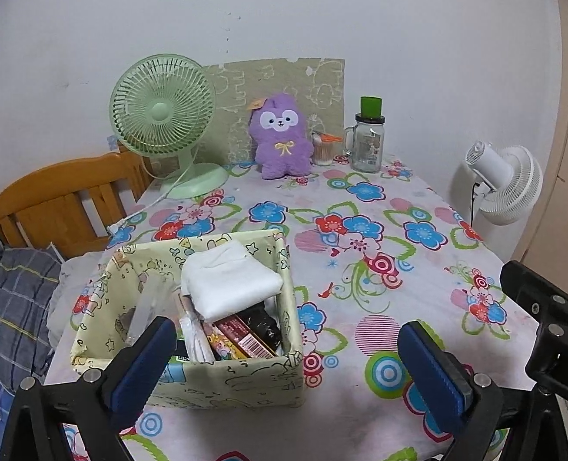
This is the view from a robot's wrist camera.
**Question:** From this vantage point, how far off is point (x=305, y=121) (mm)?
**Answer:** 630 millimetres

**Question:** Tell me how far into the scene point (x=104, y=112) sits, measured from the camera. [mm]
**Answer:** 577 millimetres

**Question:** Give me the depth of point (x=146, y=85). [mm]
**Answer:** 393 millimetres

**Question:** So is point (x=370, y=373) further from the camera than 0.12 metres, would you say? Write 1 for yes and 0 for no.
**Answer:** 1

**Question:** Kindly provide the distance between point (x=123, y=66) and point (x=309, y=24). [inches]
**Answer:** 20 inches

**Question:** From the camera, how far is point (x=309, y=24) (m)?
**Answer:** 0.53 metres

